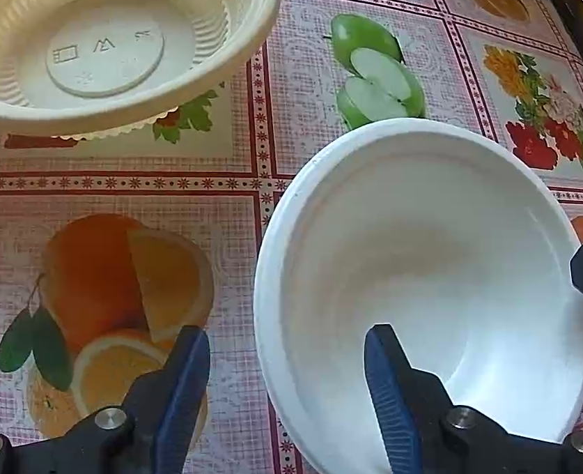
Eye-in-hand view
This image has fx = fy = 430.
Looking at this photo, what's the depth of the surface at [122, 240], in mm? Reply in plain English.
151 millimeters, roughly.
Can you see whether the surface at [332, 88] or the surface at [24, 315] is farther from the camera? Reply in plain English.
Farther: the surface at [332, 88]
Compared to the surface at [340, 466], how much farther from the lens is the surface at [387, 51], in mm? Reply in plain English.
Estimated 113 millimeters.
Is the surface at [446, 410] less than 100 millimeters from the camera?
yes
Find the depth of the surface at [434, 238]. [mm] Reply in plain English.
The camera is 167 millimeters from the surface at [434, 238].
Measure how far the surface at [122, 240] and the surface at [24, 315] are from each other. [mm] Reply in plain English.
Estimated: 48 millimeters.
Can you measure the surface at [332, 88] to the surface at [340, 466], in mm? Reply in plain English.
Straight line: 162 millimeters.
